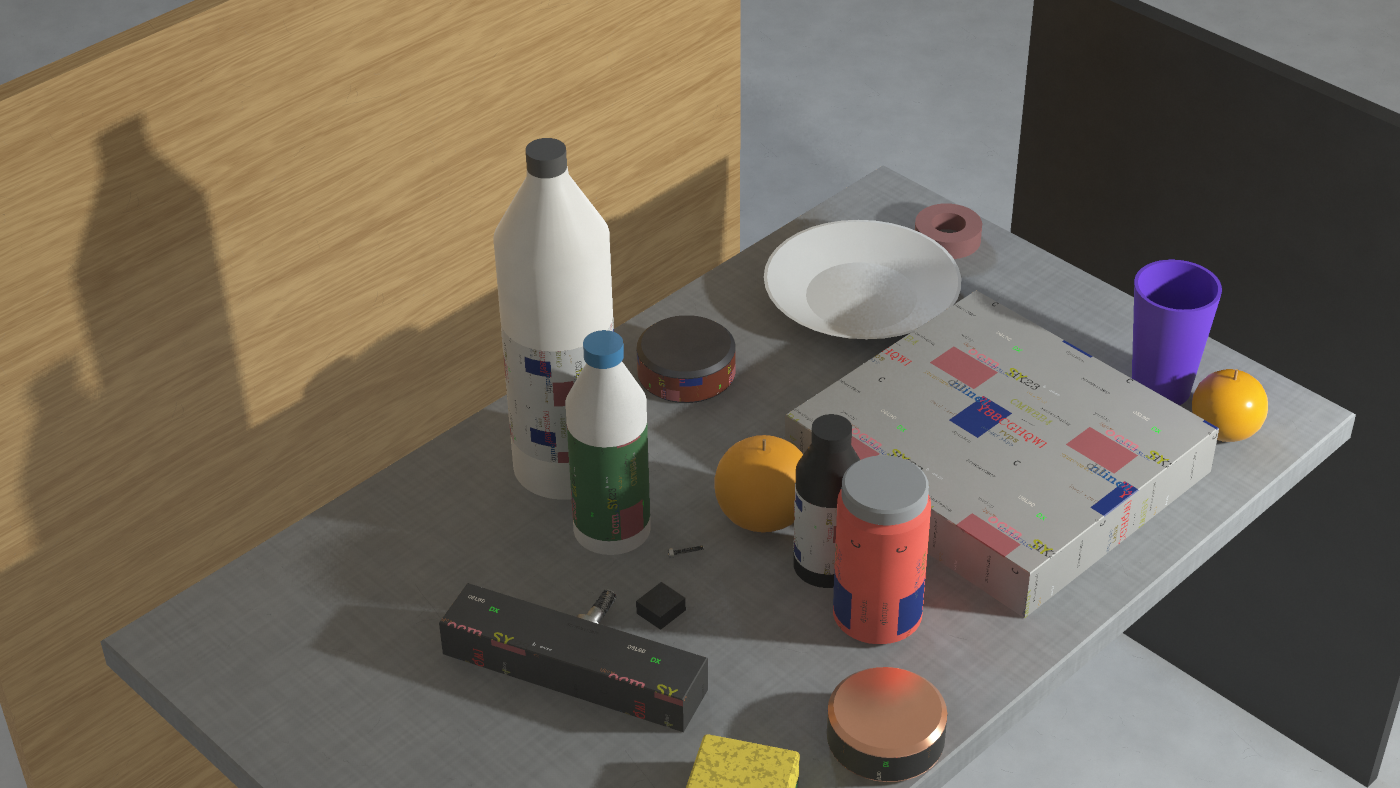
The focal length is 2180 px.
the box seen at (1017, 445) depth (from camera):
175 cm.
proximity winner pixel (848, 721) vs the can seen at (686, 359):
Pixel (848, 721).
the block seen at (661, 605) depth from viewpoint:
166 cm.
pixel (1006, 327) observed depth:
186 cm.
